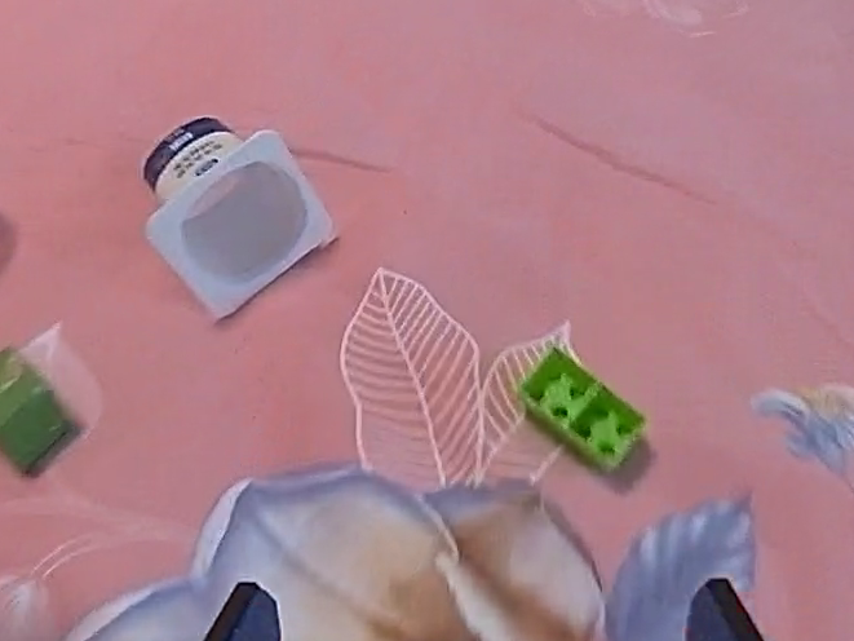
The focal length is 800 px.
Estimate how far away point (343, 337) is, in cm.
30.8
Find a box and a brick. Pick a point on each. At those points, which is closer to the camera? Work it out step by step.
Box: pixel (14, 412), depth ~ 24.6 cm
Brick: pixel (583, 412), depth ~ 27.6 cm
Comparison: 24.6 < 27.6
Closer: box
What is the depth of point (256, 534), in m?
0.261
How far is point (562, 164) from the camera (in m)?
0.377
